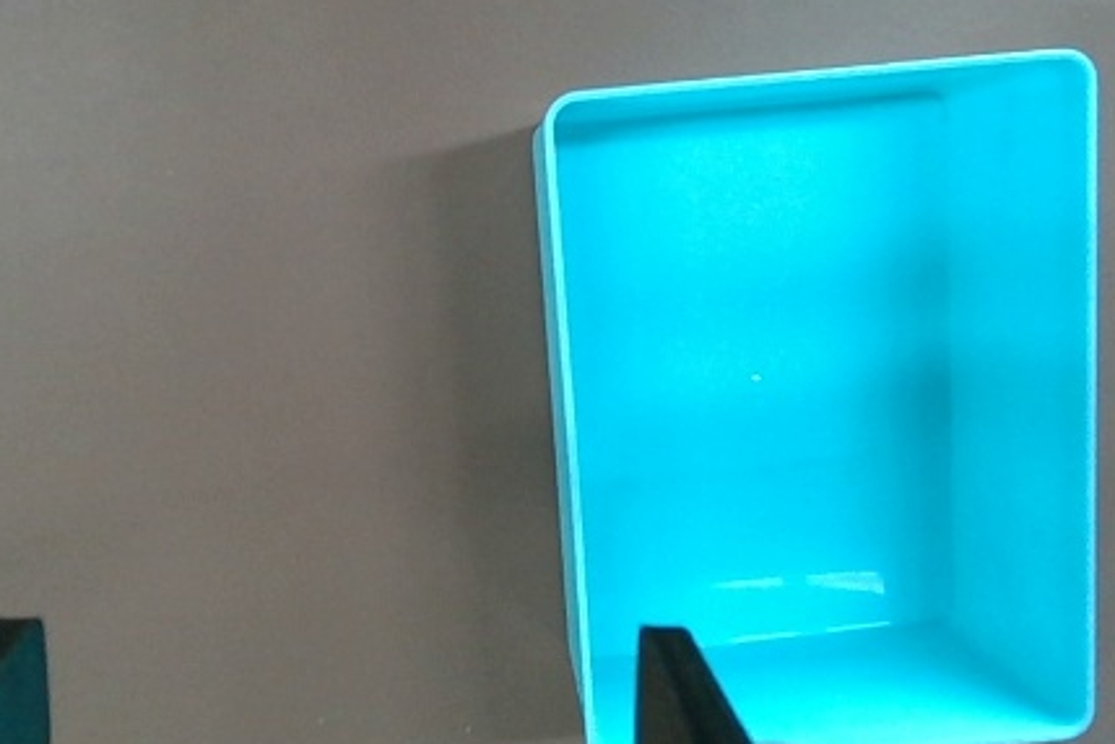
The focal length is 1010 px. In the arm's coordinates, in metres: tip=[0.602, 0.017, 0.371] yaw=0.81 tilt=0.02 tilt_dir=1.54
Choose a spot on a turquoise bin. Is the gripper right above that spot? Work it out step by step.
Turquoise bin: at (822, 277)
Going straight down, the gripper lands at: (378, 324)
Gap right in the image ~ 0.239 m
Gap up in the image ~ 0.022 m
Image right, in the arm's axes = (cos(yaw), sin(yaw)) = (cos(0.81), sin(0.81)) = (0.689, 0.724)
Image up, in the arm's axes = (-sin(yaw), cos(yaw)) = (-0.724, 0.689)
Move = gap right * image right + gap up * image up = 0.239 * (0.689, 0.724) + 0.022 * (-0.724, 0.689) = (0.149, 0.188) m
Goal = tip + move = (0.602, 0.017) + (0.149, 0.188) = (0.751, 0.205) m
Length of the move = sqrt(0.149**2 + 0.188**2) = 0.240 m
Lined up (within 0.02 m)? 0.240 >= 0.02, so no
